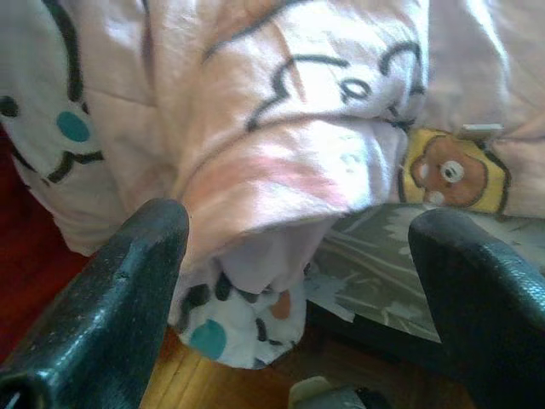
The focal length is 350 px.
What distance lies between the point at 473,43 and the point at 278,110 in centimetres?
13.0

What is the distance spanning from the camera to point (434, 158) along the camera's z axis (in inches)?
8.13

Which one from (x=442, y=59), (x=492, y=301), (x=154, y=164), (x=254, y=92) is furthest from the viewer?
(x=154, y=164)

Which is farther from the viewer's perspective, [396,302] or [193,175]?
[396,302]

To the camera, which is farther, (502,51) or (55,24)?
(55,24)

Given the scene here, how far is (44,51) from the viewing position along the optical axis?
242 mm

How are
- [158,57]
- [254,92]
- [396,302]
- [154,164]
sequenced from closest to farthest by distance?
[254,92], [158,57], [154,164], [396,302]

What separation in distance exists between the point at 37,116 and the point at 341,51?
25.2 centimetres

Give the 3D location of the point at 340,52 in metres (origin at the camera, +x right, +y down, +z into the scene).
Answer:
(0.029, -0.066, 0.148)

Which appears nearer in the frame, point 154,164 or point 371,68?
point 371,68

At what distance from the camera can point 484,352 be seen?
0.068 meters

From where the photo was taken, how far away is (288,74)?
14.0cm

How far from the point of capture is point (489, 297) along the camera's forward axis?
0.066 metres

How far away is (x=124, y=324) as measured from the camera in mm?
61

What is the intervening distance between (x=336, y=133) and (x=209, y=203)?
0.059 metres

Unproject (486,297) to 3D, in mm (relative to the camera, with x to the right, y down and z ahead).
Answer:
(42, 19, 67)

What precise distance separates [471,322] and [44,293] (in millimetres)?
492

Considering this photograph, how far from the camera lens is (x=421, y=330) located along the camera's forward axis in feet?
1.122

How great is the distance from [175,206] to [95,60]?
18.7 cm

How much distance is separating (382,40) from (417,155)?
0.260ft

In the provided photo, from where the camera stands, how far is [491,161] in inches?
8.01

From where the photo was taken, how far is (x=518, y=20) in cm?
18.6

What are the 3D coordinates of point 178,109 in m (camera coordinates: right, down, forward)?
(-0.056, -0.056, 0.201)
